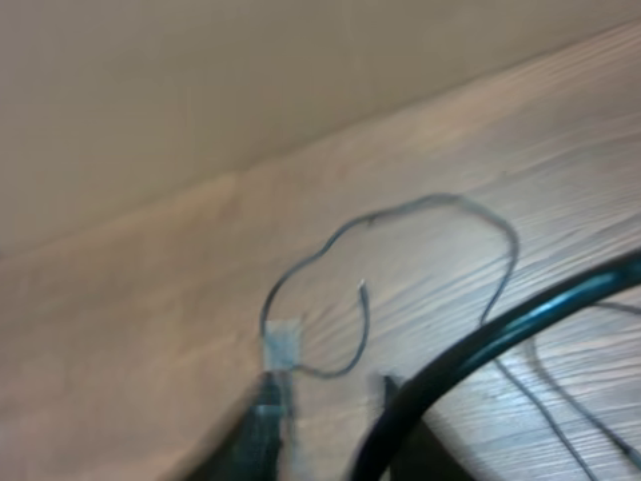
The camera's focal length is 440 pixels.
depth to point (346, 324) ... 0.538 meters
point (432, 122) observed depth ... 0.605 meters
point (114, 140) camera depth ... 0.594 meters
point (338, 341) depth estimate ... 0.534 meters
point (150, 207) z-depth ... 0.697 meters
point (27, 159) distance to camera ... 0.597 meters
